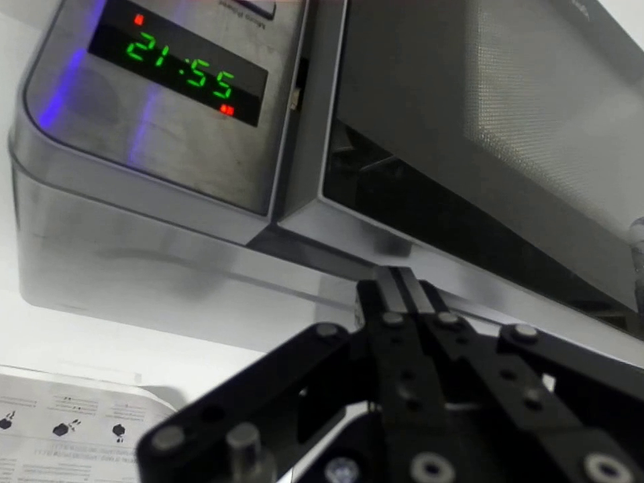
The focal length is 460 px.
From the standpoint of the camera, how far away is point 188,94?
0.146m

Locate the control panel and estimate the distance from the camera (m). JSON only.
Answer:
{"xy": [162, 127], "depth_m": 0.138}

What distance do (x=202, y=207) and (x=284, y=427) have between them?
73mm

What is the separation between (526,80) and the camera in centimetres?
23.2

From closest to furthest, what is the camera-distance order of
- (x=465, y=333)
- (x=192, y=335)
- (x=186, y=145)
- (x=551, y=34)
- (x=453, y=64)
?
1. (x=465, y=333)
2. (x=186, y=145)
3. (x=453, y=64)
4. (x=551, y=34)
5. (x=192, y=335)

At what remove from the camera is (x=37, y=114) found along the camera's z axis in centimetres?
11.9

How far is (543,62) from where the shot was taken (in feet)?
0.814

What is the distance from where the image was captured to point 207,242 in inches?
6.72

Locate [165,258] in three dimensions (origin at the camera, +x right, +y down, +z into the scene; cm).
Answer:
(-6.7, 0.7, 19.4)

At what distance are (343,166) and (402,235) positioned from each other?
0.030m

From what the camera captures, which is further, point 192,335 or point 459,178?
point 192,335

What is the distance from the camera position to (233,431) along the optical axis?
0.087m

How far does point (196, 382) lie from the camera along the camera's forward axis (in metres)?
0.421

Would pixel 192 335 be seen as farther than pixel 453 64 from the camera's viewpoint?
Yes

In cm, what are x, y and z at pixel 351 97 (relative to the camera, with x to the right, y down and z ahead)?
(0.9, -4.8, 15.2)

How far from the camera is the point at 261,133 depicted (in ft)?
0.514

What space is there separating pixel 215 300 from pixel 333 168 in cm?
14.4

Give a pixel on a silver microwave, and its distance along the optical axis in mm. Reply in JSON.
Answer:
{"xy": [168, 248], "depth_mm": 180}

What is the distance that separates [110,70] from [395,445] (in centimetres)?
12.6
